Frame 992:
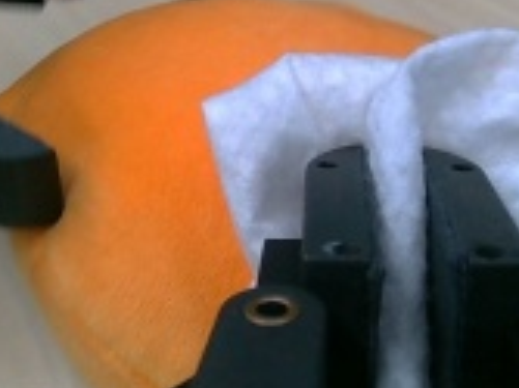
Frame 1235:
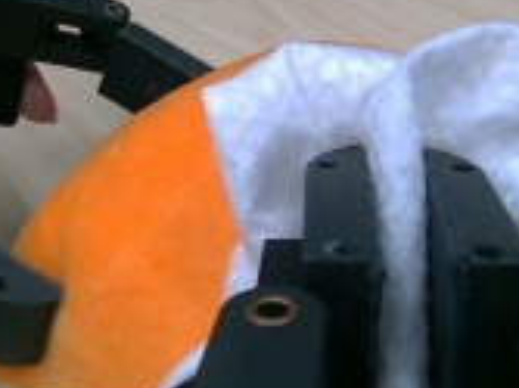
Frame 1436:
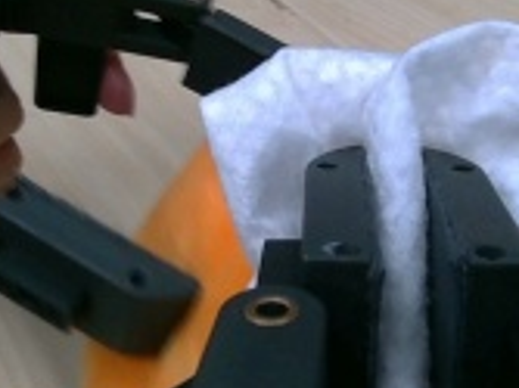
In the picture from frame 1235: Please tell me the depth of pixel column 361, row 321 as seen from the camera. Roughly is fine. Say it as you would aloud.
seventy-three millimetres
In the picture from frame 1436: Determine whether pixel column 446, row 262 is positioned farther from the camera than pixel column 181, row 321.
no
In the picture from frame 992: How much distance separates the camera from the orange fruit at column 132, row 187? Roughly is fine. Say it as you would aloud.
one hundred fifteen millimetres
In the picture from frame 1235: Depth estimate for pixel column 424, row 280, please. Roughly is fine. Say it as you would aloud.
eighty-five millimetres
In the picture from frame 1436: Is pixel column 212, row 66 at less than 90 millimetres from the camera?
no
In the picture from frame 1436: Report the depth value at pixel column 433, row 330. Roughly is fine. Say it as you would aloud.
eighty-three millimetres
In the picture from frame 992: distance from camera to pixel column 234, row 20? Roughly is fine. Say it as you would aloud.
one hundred thirty-nine millimetres
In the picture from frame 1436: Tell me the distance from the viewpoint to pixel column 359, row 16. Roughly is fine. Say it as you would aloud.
three hundred sixty-seven millimetres
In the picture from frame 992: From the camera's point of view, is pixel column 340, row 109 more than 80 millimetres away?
yes
